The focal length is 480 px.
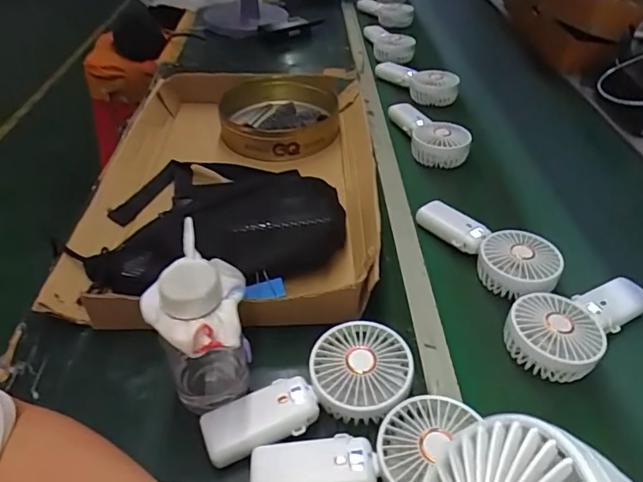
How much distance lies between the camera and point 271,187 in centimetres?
59.8

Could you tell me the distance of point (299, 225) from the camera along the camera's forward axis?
0.536m

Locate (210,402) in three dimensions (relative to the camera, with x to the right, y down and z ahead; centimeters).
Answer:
(-9.6, 13.9, 41.6)

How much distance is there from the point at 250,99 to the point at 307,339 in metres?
0.472

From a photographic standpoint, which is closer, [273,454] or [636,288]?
[273,454]

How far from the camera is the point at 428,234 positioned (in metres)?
0.641

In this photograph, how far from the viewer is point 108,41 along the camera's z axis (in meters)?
1.360

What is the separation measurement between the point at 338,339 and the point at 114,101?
43.95 inches

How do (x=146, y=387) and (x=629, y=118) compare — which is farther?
(x=629, y=118)

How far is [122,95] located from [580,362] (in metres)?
1.235

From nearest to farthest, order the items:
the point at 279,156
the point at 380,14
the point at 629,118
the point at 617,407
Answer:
the point at 617,407, the point at 279,156, the point at 629,118, the point at 380,14

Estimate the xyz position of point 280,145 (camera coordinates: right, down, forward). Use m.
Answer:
(-0.059, -0.136, 0.689)

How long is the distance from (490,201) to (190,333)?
0.817 m

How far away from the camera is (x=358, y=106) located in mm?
811

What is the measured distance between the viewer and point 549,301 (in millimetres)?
499

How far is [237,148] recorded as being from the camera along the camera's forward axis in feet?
2.343

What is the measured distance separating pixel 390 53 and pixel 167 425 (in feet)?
2.791

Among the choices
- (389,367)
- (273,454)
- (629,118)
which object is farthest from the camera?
(629,118)

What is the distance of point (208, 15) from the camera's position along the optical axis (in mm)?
1065

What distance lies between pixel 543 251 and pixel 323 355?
0.288 meters

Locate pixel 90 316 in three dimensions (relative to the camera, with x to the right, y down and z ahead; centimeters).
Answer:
(-23.0, 7.5, 48.2)

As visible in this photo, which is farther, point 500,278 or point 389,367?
point 500,278

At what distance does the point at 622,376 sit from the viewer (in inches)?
19.62
